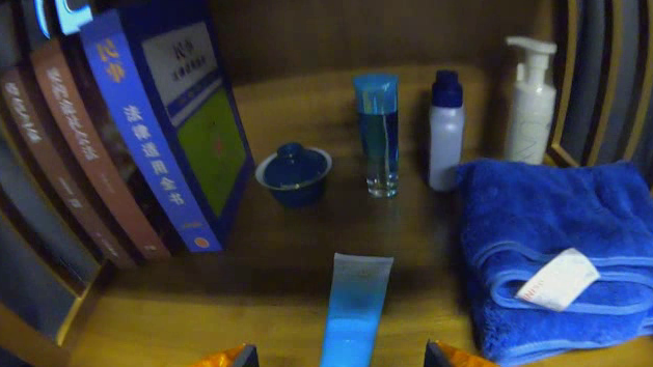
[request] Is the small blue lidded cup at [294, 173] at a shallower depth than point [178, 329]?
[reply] No.
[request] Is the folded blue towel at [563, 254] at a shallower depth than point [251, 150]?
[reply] Yes.
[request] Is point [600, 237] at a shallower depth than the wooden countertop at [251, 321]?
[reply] Yes.
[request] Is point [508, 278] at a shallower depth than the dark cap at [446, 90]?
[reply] Yes.
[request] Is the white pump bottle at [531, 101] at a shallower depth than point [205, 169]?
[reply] Yes.
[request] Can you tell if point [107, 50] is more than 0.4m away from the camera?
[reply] No.
